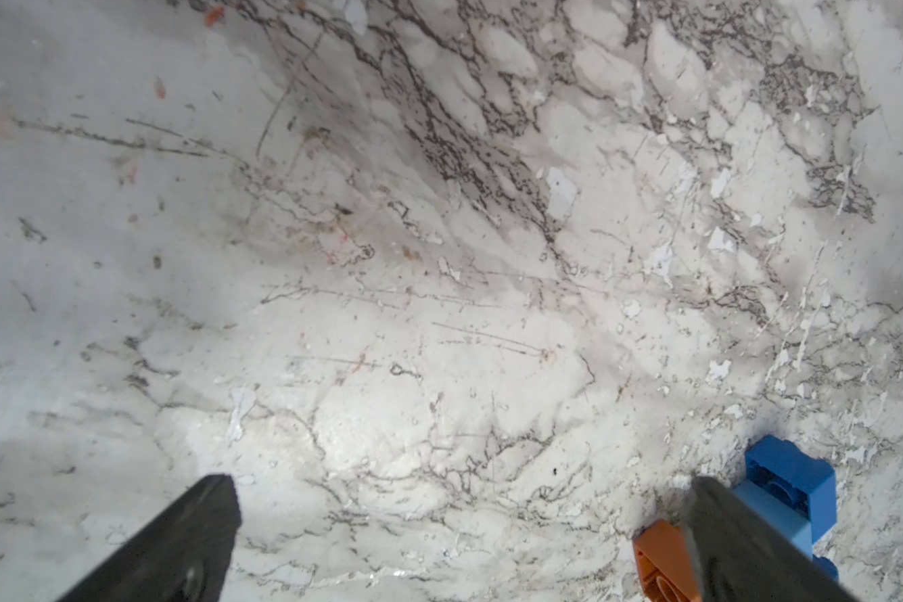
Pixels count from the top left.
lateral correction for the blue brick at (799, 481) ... right
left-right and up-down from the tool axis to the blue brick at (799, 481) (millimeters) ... right by 168 / down by 109
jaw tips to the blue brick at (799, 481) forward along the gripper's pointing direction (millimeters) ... 83
